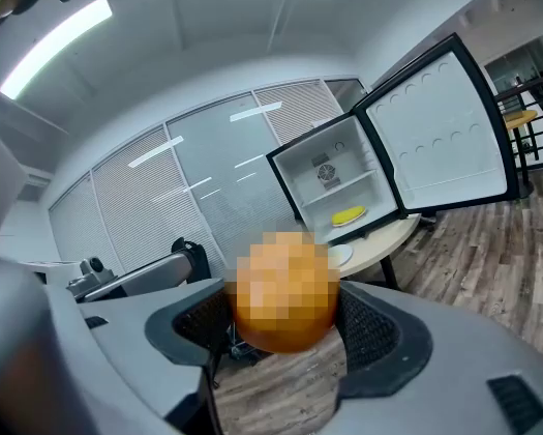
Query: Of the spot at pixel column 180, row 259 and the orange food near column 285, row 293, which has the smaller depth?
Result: The orange food near column 285, row 293
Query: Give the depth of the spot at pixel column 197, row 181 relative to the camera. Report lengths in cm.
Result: Approximately 151.7 centimetres
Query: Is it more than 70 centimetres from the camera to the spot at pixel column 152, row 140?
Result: Yes
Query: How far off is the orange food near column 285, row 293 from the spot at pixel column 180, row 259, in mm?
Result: Approximately 107 millimetres
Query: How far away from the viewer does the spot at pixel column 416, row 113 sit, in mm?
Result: Approximately 287 millimetres
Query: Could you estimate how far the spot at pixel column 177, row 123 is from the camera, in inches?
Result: Approximately 58.3 inches
